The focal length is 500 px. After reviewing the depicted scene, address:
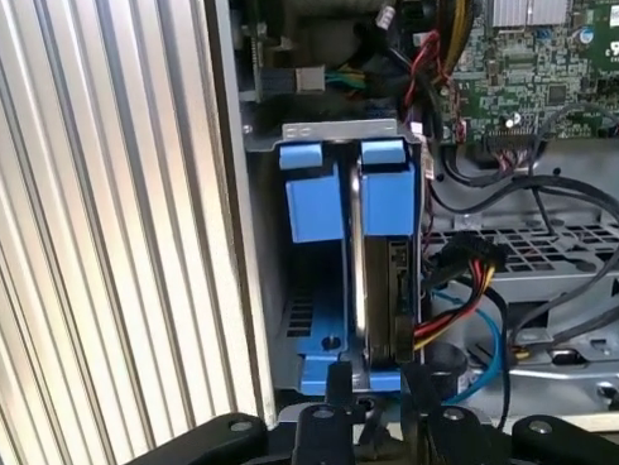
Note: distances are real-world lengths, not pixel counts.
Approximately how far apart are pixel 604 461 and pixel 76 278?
400mm

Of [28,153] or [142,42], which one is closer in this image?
[142,42]

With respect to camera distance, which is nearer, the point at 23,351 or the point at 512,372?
the point at 512,372

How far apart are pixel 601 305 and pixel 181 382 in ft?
1.095

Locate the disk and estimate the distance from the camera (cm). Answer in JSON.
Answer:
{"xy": [380, 297], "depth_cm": 22.1}

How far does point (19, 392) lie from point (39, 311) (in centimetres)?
8.6

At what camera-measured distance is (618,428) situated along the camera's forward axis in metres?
0.214

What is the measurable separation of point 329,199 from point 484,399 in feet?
0.416

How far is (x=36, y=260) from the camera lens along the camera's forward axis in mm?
406

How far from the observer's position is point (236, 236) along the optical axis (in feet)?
0.647

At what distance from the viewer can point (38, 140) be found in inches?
14.77

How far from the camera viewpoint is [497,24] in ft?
0.973

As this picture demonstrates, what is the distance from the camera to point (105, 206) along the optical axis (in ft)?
1.275

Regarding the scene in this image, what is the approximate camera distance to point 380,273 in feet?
0.712

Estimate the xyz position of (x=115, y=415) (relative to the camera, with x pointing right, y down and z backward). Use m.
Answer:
(-0.172, 0.162, -0.450)

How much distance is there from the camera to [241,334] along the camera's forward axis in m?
0.415

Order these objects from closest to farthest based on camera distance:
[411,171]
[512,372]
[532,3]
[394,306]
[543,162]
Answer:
[411,171]
[394,306]
[512,372]
[532,3]
[543,162]

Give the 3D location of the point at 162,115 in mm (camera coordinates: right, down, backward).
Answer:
(-104, -83, -363)
